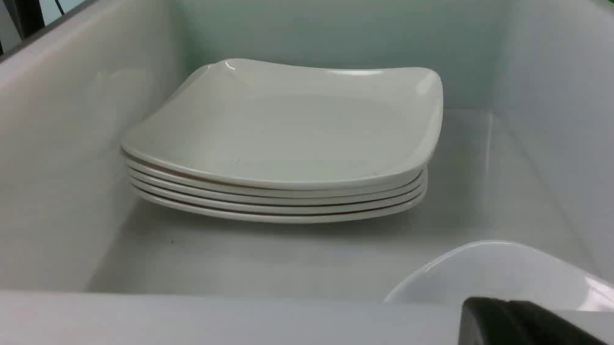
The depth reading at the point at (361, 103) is 52.6cm.
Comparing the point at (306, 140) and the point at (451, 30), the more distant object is the point at (451, 30).
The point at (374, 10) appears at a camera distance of 57.7cm.
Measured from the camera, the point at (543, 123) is 48.1cm away.
